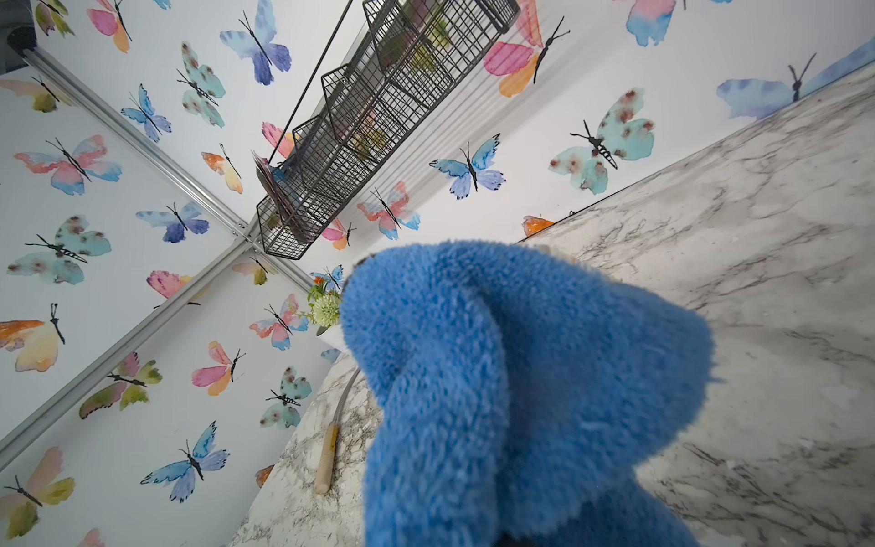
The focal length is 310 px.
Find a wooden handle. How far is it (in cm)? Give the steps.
Location: (329, 443)
Edges: (321, 493), (333, 422)
Span in the image = √((333 − 321)² + (493 − 422)²) = 72 px
Actual span ≈ 11.8 cm
Depth = focal length × actual span / span in the image = 310 × 11.8 / 72 = 50.8 cm
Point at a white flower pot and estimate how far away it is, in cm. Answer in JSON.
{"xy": [332, 337], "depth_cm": 68.2}
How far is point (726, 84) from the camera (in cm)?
37.2
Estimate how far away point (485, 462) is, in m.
0.057
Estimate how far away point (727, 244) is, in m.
0.287
